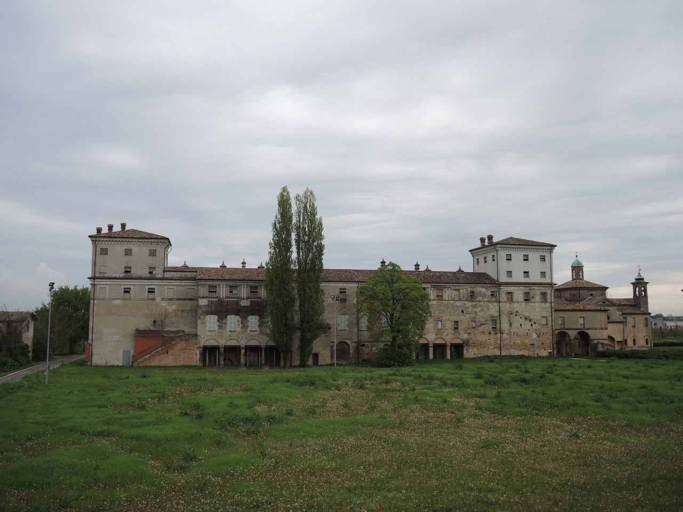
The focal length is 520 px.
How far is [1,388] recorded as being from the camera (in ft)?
114

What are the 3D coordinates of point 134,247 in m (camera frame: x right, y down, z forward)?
(-23.36, -0.99, 59.12)

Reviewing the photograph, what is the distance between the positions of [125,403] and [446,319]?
1755 inches

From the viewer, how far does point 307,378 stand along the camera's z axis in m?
36.8

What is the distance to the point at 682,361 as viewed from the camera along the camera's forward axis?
58.6 meters

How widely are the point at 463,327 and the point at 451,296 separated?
406 cm

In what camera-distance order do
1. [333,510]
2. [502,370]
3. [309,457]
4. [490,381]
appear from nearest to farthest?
[333,510], [309,457], [490,381], [502,370]

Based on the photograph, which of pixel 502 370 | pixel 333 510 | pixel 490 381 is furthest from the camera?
pixel 502 370

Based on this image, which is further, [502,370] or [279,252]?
[279,252]

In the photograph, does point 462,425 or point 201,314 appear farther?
point 201,314

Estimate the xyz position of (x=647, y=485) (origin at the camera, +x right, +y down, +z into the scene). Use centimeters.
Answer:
(934, 699, 1602)

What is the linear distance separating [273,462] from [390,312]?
38.9m

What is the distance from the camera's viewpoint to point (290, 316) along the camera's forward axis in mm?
54625

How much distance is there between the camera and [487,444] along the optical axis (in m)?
20.7

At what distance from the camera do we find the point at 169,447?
19.9 metres

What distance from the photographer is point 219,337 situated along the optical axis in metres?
57.7

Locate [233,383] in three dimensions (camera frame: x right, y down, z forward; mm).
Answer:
(-7325, 8670, 35750)

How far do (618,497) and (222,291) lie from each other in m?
48.6

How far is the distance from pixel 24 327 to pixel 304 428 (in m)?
54.5

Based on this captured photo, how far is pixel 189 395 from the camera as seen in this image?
31.0 meters

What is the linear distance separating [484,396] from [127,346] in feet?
135

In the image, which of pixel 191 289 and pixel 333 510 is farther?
pixel 191 289

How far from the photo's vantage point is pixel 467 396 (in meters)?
31.8
